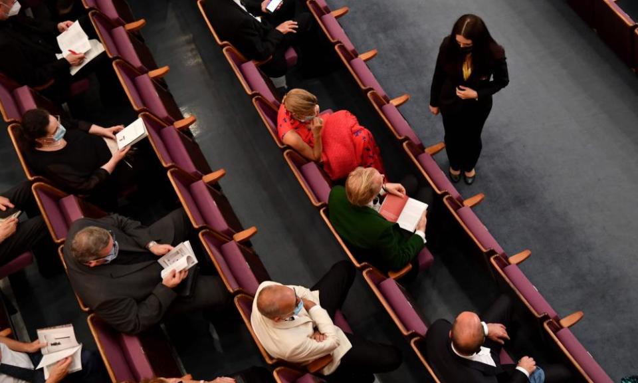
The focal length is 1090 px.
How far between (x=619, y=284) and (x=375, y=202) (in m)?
1.19

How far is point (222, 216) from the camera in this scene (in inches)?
177

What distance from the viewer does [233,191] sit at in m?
5.41

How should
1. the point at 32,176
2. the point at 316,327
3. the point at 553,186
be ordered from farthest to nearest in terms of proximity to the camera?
the point at 553,186 > the point at 32,176 > the point at 316,327

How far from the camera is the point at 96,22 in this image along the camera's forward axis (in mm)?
5230

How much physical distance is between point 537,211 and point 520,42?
1.31 metres

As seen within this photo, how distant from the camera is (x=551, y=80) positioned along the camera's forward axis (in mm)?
5762

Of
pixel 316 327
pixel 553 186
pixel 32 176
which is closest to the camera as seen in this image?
pixel 316 327

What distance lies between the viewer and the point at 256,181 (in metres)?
5.48

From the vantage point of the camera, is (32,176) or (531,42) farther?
(531,42)

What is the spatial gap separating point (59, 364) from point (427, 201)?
1.57m

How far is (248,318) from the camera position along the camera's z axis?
12.6 ft

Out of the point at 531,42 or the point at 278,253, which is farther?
the point at 531,42

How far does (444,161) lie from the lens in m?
5.47

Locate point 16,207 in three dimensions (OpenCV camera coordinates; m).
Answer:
(-1.29, 0.07, 4.64)

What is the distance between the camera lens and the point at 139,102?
4937 millimetres

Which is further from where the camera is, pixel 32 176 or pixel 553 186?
pixel 553 186

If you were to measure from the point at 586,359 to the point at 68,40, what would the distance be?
307cm

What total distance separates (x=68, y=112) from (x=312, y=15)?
1.50 meters

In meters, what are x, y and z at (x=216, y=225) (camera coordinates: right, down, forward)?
(-0.41, 0.13, 4.39)

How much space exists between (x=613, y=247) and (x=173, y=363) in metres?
2.01

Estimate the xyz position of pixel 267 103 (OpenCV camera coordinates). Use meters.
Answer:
(-0.22, -0.38, 4.73)

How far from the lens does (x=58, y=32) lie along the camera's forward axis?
5680mm
